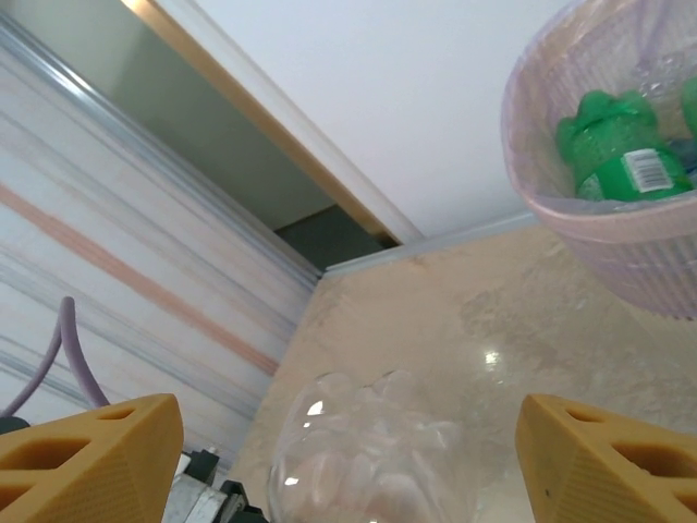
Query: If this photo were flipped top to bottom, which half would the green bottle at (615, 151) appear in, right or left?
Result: right
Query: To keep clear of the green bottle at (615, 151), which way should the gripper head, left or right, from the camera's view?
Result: left
